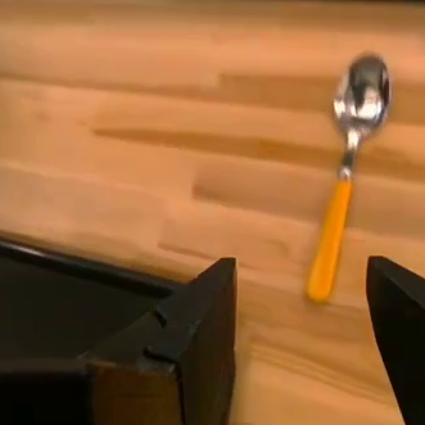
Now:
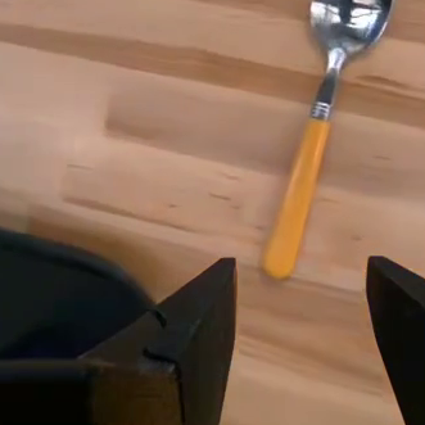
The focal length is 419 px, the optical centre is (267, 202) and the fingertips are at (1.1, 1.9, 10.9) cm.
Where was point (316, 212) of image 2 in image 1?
[345, 249]
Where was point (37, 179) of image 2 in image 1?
[142, 232]
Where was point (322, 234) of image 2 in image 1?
[351, 266]
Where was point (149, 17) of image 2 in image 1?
[225, 119]
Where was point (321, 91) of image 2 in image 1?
[344, 162]
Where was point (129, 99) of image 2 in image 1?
[209, 174]
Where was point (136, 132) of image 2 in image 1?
[214, 197]
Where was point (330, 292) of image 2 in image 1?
[360, 314]
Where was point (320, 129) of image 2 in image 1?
[345, 188]
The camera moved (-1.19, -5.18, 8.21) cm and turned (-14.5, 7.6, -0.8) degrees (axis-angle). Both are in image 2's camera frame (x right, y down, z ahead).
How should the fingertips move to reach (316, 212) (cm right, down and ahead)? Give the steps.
Same point in image 1: (345, 249)
Lens distortion: small
Corrected for the turn = (345, 249) rotated by (14.5, -7.6, 0.8) degrees = (289, 143)
Shift in y = 143 − 212 = -69 px
Pixels from centre = 143 − 202 = -59 px
Depth = (focal length × move down − pixels from centre × move ahead) ÷ shift = (419 × (-5.18) − (-59) × 8.21) ÷ (-69) = (-2170.42 − (-484.39)) ÷ (-69) = -1686.03 ÷ (-69) = 24.4 cm
Right of the camera = (x − centre x) × depth ÷ focal length = (316 − 267) × 24.4 ÷ 419 = 2.9 cm
Down from the camera = (y − centre y) × depth ÷ focal length = (212 − 202) × 24.4 ÷ 419 = 0.6 cm
Offset = (right, down, depth) − fingertips = (2.9, 0.6, 24.4) − (1.1, 1.9, 10.9) = (1.8, -1.3, 13.5) cm
Between the fingers? no
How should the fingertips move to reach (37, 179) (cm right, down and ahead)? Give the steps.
Same point in image 1: (142, 232)
Lens distortion: small
Corrected for the turn = (142, 232) rotated by (14.5, -7.6, 0.8) degrees = (76, 121)
Shift in y = 121 − 179 = -58 px
Pixels from centre = 121 − 202 = -81 px
Depth = (focal length × move down − pixels from centre × move ahead) ÷ shift = (419 × (-5.18) − (-81) × 8.21) ÷ (-58) = (-2170.42 − (-665.01)) ÷ (-58) = -1505.41 ÷ (-58) = 26.0 cm
Right of the camera ≈ -14.5 cm
Down from the camera ≈ -1.5 cm
Offset = (right, down, depth) − fingertips = (-14.5, -1.5, 26.0) − (1.1, 1.9, 10.9) = (-15.6, -3.4, 15.1) cm
Between the fingers? no
